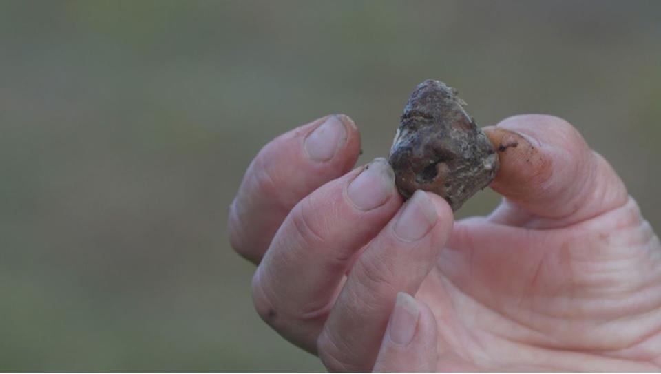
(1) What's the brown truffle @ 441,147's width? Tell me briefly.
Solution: 23 mm or so.
